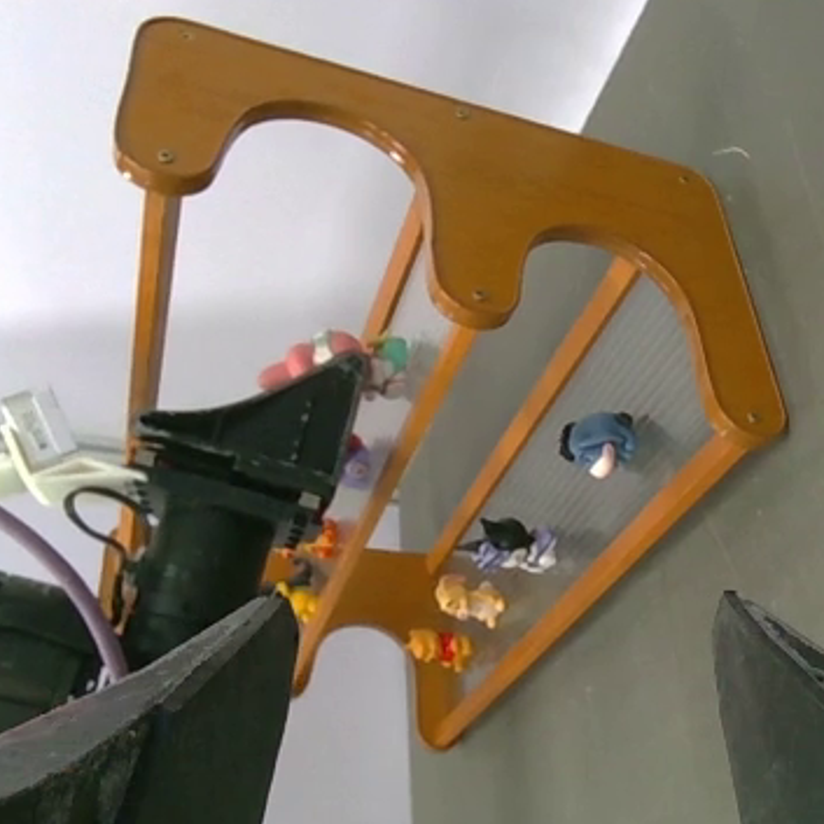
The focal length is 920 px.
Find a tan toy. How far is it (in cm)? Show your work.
Pixel: (447, 650)
Edges: (410, 639), (471, 655)
Span in pixels = √((471 - 410)² + (655 - 639)²) = 63 px
Actual span ≈ 5.2 cm
Distance from the camera = focal length · actual span / span in pixels = 920 · 5.2 / 63 = 75.9 cm
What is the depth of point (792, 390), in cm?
43.8
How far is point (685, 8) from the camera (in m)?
0.59
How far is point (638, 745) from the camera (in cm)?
52.9
